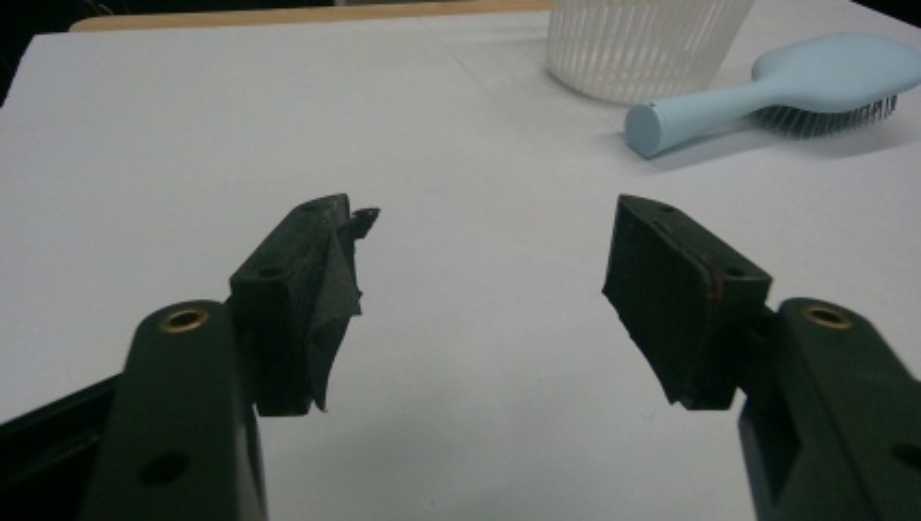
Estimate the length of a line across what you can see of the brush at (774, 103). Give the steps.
Actual size ~ 5.3 cm
Edges: (763, 56), (782, 134)
Size in the image = sqrt((782 - 763)**2 + (134 - 56)**2) = 80 px
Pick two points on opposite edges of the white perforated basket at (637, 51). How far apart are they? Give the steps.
Actual size ~ 11.6 cm
Edges: (548, 52), (726, 52)
Size in the image = 726 - 548 = 178 px
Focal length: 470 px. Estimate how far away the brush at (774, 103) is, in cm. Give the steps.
Distance from the camera = focal length * actual size / size in the image = 470 * 5.3 / 80 = 31.1 cm
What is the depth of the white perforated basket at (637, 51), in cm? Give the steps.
Distance from the camera = focal length * actual size / size in the image = 470 * 11.6 / 178 = 30.6 cm
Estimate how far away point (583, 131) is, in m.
0.29
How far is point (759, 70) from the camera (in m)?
0.30
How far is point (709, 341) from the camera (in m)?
0.08
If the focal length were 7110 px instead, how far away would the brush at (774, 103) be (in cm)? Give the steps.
Distance from the camera = focal length * actual size / size in the image = 7110 * 5.3 / 80 = 471.0 cm
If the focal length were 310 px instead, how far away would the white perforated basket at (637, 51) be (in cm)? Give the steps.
Distance from the camera = focal length * actual size / size in the image = 310 * 11.6 / 178 = 20.2 cm
